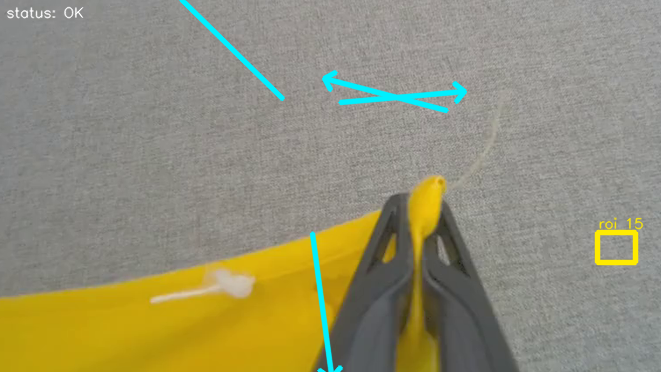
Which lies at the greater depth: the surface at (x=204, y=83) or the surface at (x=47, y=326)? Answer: The surface at (x=204, y=83), by depth.
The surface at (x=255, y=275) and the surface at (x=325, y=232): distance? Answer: I'd say 0.029 meters.
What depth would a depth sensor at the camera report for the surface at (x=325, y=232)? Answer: Depth: 0.168 meters.
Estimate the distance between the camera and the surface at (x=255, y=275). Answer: 0.161 meters.
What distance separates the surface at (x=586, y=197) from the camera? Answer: About 0.153 meters from the camera.
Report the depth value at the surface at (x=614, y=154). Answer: It's 0.157 meters away.
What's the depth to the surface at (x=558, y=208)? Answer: I'd say 0.154 meters.
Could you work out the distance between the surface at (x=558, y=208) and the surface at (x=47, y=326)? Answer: It's about 0.189 meters.
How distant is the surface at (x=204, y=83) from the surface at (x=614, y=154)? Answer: About 0.187 meters, straight-line.
